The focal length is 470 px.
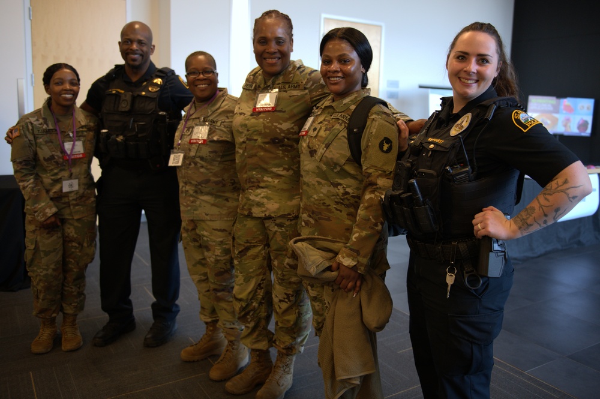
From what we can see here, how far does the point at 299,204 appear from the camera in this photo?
6.72 ft

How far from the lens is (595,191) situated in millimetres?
5215

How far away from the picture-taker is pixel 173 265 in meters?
2.75

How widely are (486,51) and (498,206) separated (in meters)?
0.46

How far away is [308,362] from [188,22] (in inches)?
172

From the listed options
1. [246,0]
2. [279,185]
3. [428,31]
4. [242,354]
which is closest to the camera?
[279,185]

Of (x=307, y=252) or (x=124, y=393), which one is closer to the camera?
(x=307, y=252)

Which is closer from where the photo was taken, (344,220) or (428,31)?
(344,220)

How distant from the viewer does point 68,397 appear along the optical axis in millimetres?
2195

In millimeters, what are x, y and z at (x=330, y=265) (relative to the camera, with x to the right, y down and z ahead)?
(110, 239, 1702)

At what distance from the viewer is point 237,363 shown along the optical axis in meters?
2.41

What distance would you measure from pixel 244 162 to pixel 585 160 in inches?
276

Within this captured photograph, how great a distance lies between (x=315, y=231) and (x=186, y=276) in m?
2.41

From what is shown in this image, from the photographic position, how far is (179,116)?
2.70 metres

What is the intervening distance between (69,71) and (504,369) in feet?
9.42

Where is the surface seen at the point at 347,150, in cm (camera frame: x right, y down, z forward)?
(17, -18, 171)

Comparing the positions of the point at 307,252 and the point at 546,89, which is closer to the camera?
the point at 307,252

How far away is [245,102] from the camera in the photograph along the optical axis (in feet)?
7.02

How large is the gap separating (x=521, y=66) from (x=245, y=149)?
25.2ft

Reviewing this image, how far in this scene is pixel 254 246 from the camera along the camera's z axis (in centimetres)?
215

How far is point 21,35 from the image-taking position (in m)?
4.68

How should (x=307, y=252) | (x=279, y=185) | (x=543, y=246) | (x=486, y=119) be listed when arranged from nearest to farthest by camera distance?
(x=486, y=119), (x=307, y=252), (x=279, y=185), (x=543, y=246)

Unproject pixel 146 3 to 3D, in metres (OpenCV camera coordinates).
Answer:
(-1.85, -2.35, 5.66)
